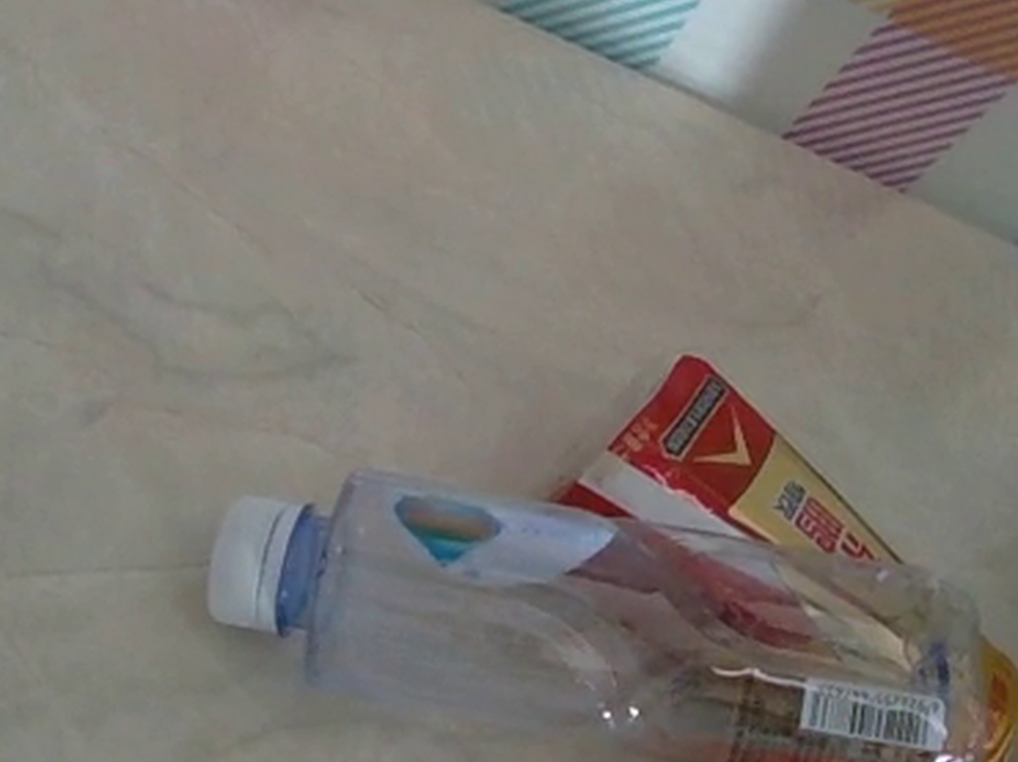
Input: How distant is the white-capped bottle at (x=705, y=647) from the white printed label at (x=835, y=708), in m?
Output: 0.030
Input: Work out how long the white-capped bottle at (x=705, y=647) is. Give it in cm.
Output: 18.2
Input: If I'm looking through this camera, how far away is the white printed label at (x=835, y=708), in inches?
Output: 9.2
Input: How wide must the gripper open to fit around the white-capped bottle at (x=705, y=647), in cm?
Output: 4.9
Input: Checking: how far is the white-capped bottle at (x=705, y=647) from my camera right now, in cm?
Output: 24.2
